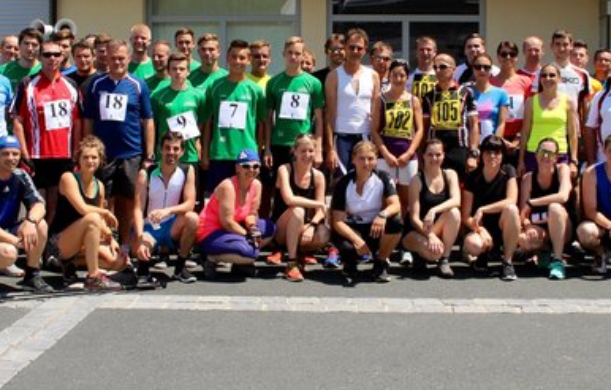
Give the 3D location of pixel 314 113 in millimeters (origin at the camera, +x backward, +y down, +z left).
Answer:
(-8312, -750, -80)

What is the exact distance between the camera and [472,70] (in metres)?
8.88

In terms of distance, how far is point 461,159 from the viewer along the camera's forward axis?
7999 millimetres

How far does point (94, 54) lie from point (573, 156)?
4760 mm

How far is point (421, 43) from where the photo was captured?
27.8 ft

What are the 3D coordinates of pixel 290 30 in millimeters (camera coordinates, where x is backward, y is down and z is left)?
(-14819, -2695, 247)

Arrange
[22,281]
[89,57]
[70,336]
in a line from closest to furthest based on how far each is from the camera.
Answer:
[70,336] → [22,281] → [89,57]

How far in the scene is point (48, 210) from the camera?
7.54 metres

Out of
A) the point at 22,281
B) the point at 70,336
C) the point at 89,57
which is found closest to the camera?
the point at 70,336

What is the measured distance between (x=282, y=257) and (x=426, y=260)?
1400 millimetres

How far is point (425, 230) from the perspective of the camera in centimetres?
771

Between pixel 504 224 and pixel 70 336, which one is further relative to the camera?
pixel 504 224

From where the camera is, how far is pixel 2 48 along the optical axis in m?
9.63

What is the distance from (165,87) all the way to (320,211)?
1801mm

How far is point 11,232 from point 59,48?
1631mm

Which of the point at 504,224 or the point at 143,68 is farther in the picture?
the point at 143,68

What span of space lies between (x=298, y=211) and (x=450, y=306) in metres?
1.60

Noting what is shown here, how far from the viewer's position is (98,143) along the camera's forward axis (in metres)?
7.23

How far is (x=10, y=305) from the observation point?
262 inches

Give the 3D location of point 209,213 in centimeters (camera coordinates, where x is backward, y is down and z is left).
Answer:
(-769, 15, 81)

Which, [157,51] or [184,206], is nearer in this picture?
[184,206]

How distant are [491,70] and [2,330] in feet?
16.5

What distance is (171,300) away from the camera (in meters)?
6.85
